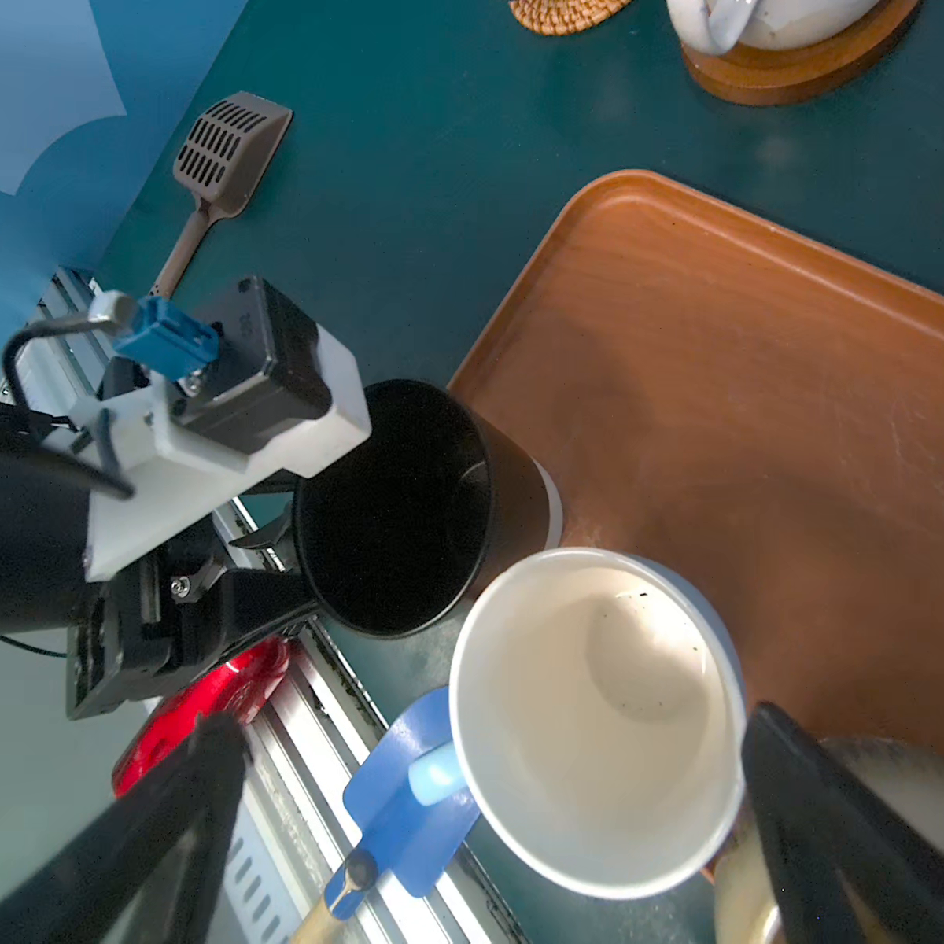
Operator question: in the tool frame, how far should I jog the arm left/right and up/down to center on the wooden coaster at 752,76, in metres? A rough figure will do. Move the gripper 0.14 m to the right and 0.12 m up.
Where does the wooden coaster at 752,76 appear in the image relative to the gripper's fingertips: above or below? The wooden coaster at 752,76 appears above the gripper's fingertips in the image.
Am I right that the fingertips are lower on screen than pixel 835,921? No.
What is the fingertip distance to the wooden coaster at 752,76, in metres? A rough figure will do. 0.30 m in a straight line.
